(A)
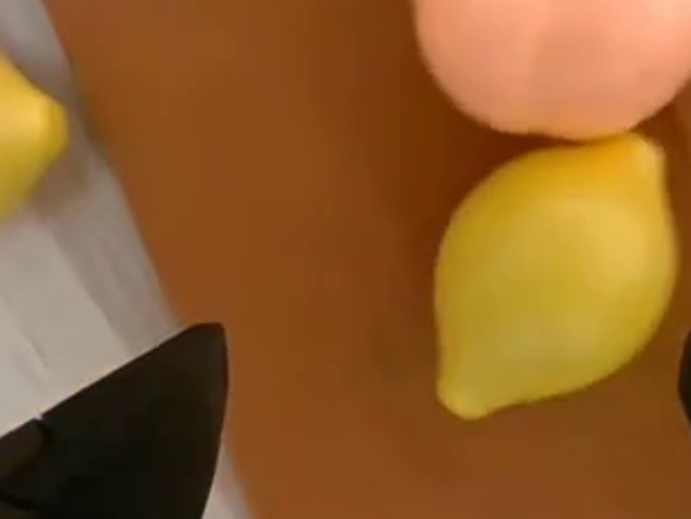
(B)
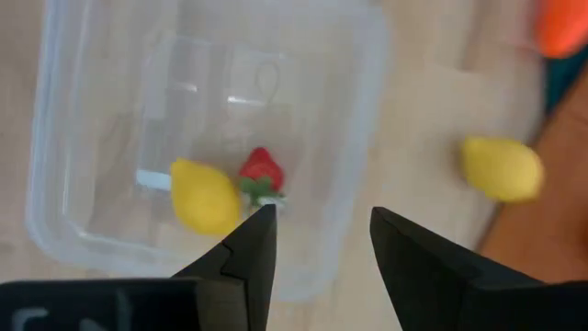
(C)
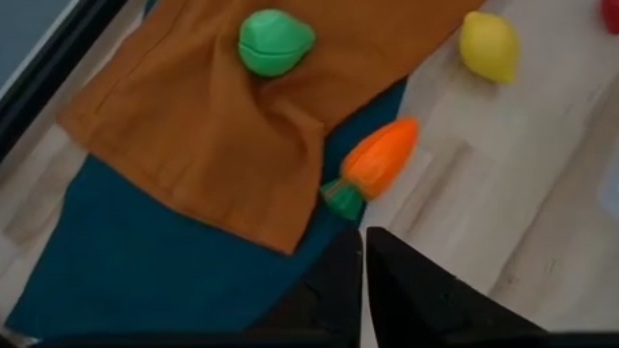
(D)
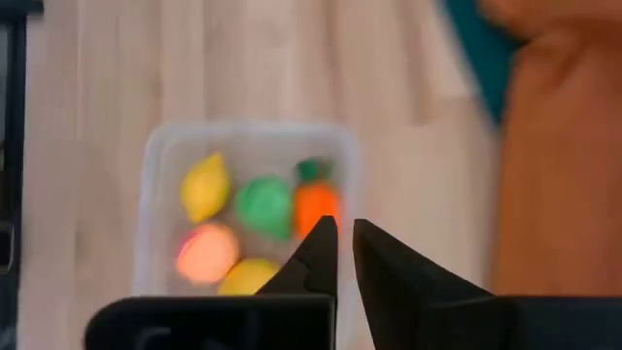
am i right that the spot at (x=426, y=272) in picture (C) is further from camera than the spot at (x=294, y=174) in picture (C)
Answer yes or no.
no
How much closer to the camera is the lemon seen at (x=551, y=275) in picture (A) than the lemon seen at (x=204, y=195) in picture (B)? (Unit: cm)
5.7
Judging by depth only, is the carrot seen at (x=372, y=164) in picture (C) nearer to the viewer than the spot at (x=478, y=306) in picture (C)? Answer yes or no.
no
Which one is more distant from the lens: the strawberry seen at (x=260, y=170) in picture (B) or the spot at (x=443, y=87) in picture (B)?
spot at (x=443, y=87) in picture (B)
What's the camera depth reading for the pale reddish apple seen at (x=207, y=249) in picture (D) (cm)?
25.5
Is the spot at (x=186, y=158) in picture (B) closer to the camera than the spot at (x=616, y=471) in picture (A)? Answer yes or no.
no
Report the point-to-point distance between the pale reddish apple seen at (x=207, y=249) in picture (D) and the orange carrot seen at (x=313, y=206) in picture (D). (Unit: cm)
9.3
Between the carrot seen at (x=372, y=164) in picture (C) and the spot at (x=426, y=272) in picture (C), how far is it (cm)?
23.7
